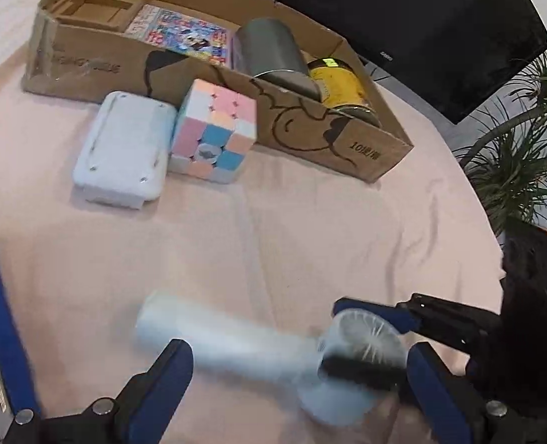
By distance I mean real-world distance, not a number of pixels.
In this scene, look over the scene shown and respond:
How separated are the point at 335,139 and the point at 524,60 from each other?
1209mm

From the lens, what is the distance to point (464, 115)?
110.3 cm

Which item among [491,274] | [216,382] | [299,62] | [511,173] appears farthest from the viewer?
[511,173]

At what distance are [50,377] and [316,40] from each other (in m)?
0.621

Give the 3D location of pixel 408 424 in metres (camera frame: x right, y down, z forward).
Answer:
(0.124, 0.188, 0.223)

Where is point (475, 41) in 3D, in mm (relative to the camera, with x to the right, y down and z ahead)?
(714, -695, 812)

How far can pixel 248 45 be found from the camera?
0.309m

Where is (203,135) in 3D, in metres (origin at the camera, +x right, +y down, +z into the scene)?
(-0.054, -0.068, 0.230)

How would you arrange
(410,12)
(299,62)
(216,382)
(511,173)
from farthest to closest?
(511,173)
(410,12)
(299,62)
(216,382)

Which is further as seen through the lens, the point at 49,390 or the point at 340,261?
the point at 340,261

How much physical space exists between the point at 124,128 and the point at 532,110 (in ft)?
4.802

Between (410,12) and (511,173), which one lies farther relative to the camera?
(511,173)

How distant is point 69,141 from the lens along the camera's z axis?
22.3 cm

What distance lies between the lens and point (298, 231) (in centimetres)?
30.3

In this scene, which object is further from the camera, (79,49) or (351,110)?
(351,110)

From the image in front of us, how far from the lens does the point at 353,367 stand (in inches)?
5.40

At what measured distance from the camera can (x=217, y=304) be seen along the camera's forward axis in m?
0.220

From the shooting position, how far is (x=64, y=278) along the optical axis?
6.70 inches

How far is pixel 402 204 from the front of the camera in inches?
16.85

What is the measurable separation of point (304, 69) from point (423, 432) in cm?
38.5

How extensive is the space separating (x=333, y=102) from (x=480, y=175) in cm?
123.5

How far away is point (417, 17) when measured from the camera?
30.88 inches

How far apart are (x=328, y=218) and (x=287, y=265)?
8.8 cm
